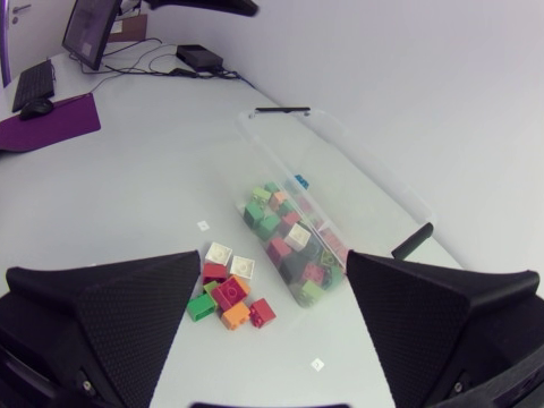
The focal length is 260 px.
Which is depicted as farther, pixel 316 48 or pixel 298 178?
pixel 316 48

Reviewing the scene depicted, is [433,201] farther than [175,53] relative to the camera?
No

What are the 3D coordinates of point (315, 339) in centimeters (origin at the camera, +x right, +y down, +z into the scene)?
(6.2, 19.6, 33.3)

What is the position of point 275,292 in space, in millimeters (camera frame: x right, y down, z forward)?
(6, 134, 372)

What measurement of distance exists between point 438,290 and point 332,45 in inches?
29.32

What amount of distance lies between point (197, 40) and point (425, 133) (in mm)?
1152

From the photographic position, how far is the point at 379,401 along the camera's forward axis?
27.3 cm

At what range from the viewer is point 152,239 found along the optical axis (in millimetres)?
374

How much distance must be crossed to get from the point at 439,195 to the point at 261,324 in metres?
0.52

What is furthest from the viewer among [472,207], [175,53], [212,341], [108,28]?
[175,53]

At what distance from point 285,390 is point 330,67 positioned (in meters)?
0.75

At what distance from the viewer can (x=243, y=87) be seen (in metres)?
0.87

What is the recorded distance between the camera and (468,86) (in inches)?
15.64

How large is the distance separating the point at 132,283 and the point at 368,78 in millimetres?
687

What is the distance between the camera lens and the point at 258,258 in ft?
1.33

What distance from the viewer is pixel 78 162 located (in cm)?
42.6

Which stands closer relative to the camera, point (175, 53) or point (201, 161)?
point (201, 161)

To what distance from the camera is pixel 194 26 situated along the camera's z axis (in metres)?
1.07

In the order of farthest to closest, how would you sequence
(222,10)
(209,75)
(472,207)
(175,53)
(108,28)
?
(175,53) → (209,75) → (108,28) → (472,207) → (222,10)

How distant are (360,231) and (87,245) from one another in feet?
1.46

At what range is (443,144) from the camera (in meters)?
0.49

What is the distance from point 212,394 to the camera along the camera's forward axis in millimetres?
245

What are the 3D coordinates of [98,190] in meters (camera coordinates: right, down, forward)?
(-0.322, -0.020, 0.399)
